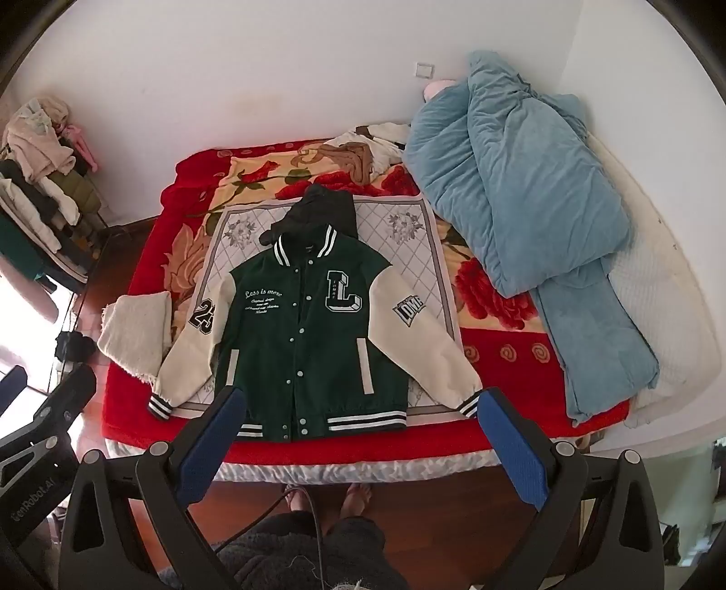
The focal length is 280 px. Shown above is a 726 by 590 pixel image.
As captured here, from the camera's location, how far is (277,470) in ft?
1.635
